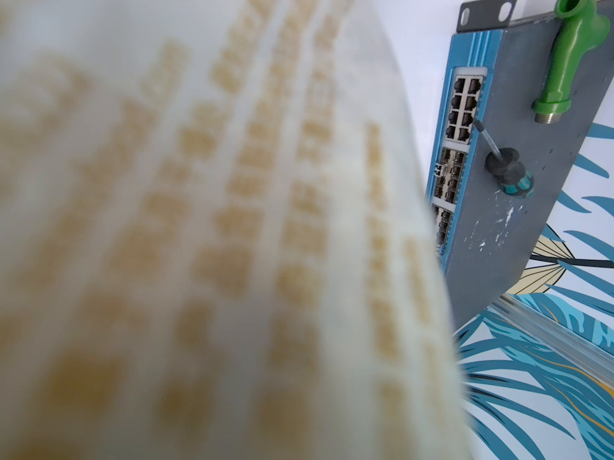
Operator: closer one? the spot at pixel (557, 311) / the spot at pixel (590, 145)
Answer in a sentence.
Robot: Of the spot at pixel (557, 311) and the spot at pixel (590, 145), the shallower in depth is the spot at pixel (590, 145).
Operator: closer one? the spot at pixel (505, 235) / the spot at pixel (514, 61)
Answer in a sentence.
Robot: Of the spot at pixel (505, 235) and the spot at pixel (514, 61), the shallower in depth is the spot at pixel (514, 61).
Operator: closer one? the spot at pixel (460, 119) / the spot at pixel (567, 133)
Answer in a sentence.
Robot: Of the spot at pixel (460, 119) and the spot at pixel (567, 133), the shallower in depth is the spot at pixel (460, 119).
Operator: Find the depth of the spot at pixel (561, 64). Answer in a sentence.
Robot: The depth of the spot at pixel (561, 64) is 10.5 inches.
Operator: Could you tell me how far apart the spot at pixel (561, 64) and the spot at pixel (460, 119) really are? Answer in a sentence.
Robot: The straight-line distance between the spot at pixel (561, 64) and the spot at pixel (460, 119) is 3.8 inches.
Operator: I want to know how far the spot at pixel (557, 311) is from the spot at pixel (514, 61). Answer in a sentence.
Robot: The straight-line distance between the spot at pixel (557, 311) and the spot at pixel (514, 61) is 20.6 inches.
Operator: What is the true 3D distance from the spot at pixel (505, 235) to the spot at pixel (590, 145)? Answer in a sentence.
Robot: The distance from the spot at pixel (505, 235) to the spot at pixel (590, 145) is 7.1 inches.
